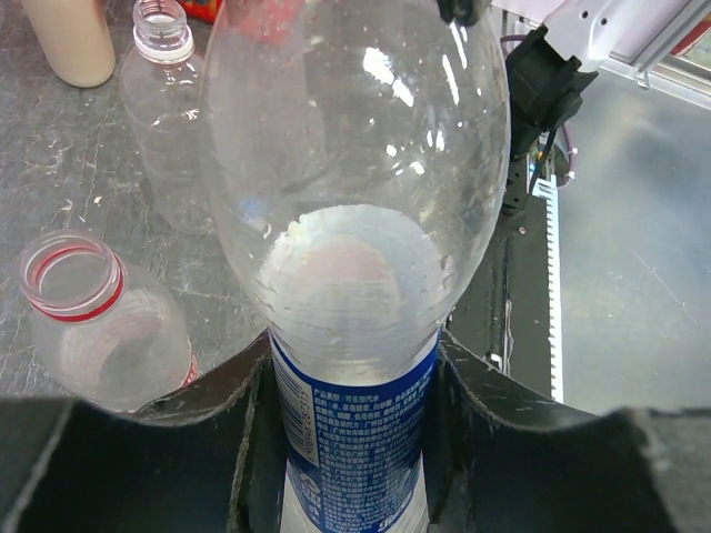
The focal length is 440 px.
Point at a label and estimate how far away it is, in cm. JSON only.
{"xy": [353, 435], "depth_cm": 10.0}
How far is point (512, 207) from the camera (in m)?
0.51
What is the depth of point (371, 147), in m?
0.09
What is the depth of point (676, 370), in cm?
47.8
